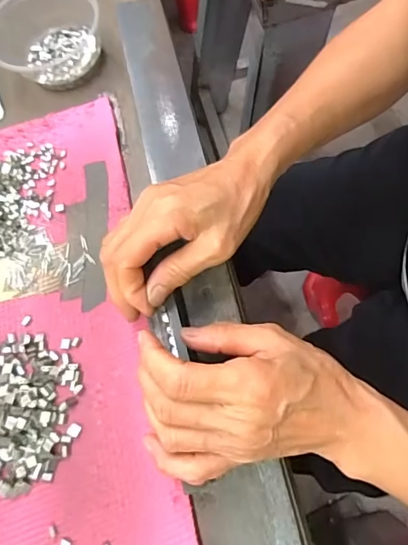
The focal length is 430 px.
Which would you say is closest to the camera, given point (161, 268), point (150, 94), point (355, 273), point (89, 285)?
point (161, 268)

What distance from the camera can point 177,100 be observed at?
0.379m

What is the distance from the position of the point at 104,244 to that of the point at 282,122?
15.1 cm

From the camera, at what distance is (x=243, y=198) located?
0.275m

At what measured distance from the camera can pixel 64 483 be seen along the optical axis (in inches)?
12.42

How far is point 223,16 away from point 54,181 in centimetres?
68.0

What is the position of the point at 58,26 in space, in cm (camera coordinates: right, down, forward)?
(-15.0, -25.3, 41.8)

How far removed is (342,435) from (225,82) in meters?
0.922

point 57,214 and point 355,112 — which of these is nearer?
point 355,112

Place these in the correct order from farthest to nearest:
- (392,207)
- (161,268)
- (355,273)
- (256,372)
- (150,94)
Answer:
(355,273) > (392,207) > (150,94) > (161,268) > (256,372)

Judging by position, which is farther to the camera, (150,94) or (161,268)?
(150,94)

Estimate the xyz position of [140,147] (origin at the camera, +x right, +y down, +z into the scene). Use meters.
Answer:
(-0.057, -0.115, 0.382)

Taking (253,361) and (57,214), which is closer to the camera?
(253,361)

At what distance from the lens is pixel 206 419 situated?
258 mm

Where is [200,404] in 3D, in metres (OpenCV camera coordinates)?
(0.000, 0.070, 0.257)

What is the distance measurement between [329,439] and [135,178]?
24.5 cm

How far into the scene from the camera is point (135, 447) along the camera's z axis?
0.315m

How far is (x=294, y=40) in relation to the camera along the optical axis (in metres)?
0.534

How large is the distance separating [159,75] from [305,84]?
0.516 ft

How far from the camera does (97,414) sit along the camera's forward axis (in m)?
0.323

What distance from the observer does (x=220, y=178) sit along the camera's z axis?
0.275m

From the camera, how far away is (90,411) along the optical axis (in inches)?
12.73

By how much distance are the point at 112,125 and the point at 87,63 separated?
0.078 meters
